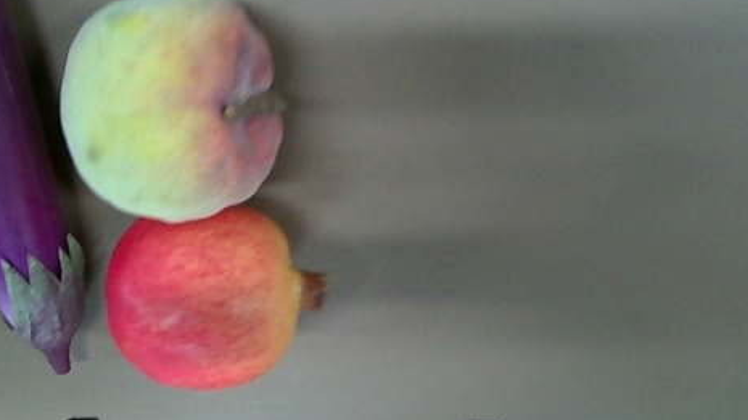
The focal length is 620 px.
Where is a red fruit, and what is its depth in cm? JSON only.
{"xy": [206, 298], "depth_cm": 22.2}
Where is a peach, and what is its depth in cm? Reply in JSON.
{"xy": [174, 126], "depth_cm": 19.0}
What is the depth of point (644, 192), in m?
0.274
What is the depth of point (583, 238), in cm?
28.4
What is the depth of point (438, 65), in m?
0.251
